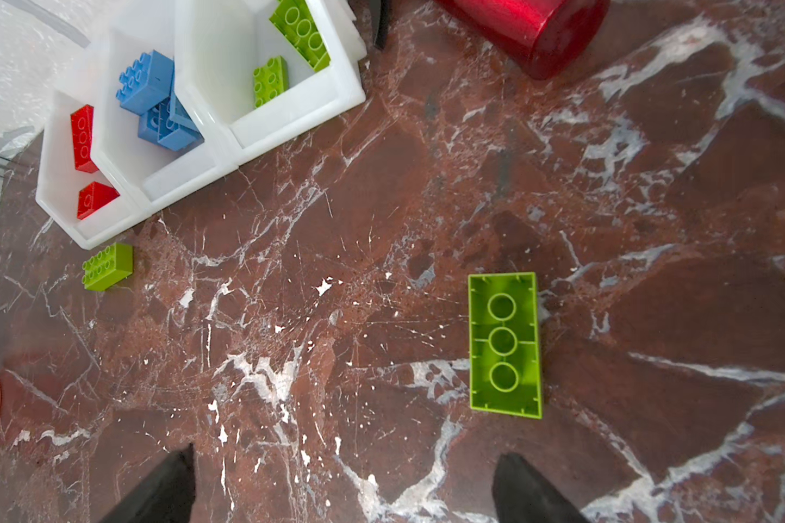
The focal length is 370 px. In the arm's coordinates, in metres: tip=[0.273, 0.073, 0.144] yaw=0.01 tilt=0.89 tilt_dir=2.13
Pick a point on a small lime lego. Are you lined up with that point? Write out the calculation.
Small lime lego: pixel (106, 265)
Where the gripper would land if lowered vertically: (465, 410)
Error right in the picture: about -0.363 m
Error up in the picture: about 0.122 m
Picture right, in the arm's axes = (cos(yaw), sin(yaw)) = (cos(0.01), sin(0.01)) = (1.000, 0.010)
Picture up, in the arm's axes = (-sin(yaw), cos(yaw)) = (-0.010, 1.000)
Move = error right * picture right + error up * picture up = -0.363 * (1.000, 0.010) + 0.122 * (-0.010, 1.000) = (-0.364, 0.118) m
Target = tip + move = (0.273, 0.073) + (-0.364, 0.118) = (-0.091, 0.191) m
Distance to move = sqrt((-0.364)^2 + 0.118^2) = 0.383 m
Lined up (within 0.02 m)? 0.383 >= 0.02, so no
